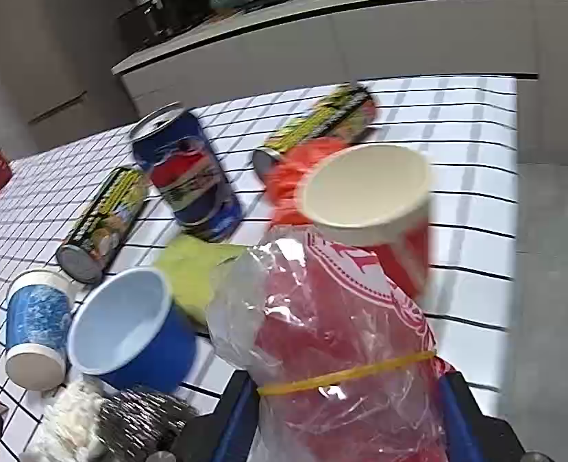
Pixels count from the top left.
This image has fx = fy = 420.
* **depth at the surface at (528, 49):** 123.2 cm
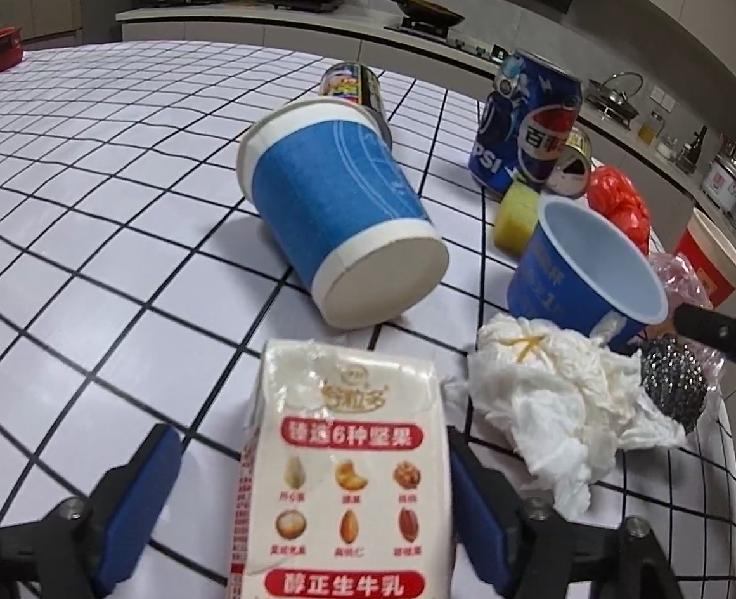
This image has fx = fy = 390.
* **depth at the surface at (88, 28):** 122.3 cm
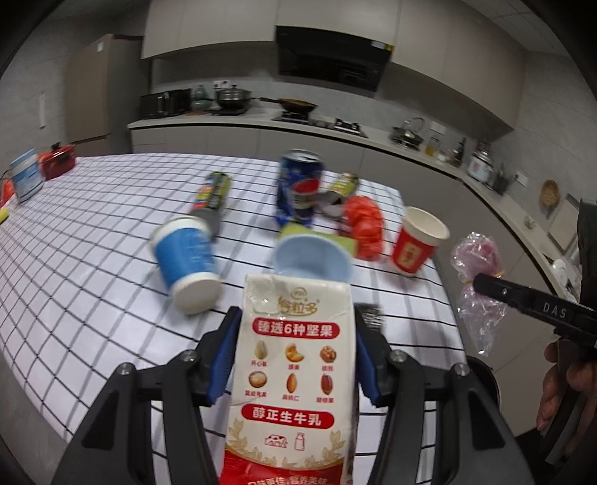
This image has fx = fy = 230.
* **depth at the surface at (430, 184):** 149.2 cm
